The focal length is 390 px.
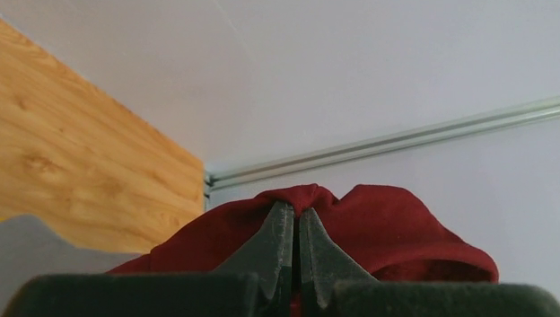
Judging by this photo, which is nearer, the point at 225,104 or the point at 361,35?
the point at 361,35

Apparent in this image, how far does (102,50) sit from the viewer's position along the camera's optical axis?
1.690 feet

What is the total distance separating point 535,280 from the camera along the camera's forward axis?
607 mm

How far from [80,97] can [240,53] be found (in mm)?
229

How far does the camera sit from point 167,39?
19.93 inches

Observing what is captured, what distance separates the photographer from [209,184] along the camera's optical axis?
885 millimetres

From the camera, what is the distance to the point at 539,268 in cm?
61.0

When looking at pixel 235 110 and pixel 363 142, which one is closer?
pixel 235 110

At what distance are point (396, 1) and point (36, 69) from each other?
44.8 centimetres

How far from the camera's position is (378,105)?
2.209 feet

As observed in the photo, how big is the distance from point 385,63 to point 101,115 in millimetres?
423

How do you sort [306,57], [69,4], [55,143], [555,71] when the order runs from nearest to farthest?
[69,4]
[55,143]
[306,57]
[555,71]

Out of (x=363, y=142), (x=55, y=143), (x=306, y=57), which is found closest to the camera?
(x=55, y=143)

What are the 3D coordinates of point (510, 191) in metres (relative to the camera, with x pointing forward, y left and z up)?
(0.668, -0.412, -0.059)

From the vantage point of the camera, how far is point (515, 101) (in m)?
0.685

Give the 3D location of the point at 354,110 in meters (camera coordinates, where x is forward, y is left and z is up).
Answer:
(0.685, -0.134, 0.084)

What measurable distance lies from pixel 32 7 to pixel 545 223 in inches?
31.53

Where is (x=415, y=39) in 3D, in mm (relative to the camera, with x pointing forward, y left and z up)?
(527, -188, 165)

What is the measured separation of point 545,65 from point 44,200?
2.402ft

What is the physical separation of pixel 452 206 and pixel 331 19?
16.63 inches

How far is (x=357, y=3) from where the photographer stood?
467mm

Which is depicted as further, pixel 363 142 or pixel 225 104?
pixel 363 142

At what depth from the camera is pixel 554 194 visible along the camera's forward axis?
63.9 cm
